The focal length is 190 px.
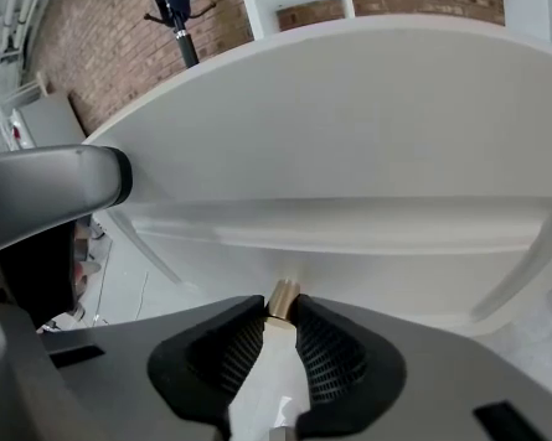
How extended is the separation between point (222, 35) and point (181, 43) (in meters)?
0.35

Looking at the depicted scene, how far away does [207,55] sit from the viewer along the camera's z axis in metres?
0.73

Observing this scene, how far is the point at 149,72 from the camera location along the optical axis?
33.32 inches

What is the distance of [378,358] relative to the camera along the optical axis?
0.140 ft

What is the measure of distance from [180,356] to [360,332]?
55mm

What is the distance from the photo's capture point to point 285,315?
0.08 metres

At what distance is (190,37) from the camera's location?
45.1cm

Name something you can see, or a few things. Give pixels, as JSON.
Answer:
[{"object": "small brass knob", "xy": [283, 297]}]

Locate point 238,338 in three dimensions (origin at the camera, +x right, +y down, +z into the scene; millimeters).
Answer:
(-15, 47, 68)

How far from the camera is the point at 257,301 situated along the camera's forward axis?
0.08 metres

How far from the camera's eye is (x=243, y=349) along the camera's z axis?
0.233 ft

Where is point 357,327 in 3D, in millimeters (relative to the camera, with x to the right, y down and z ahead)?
(28, 37, 58)

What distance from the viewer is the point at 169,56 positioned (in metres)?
0.76
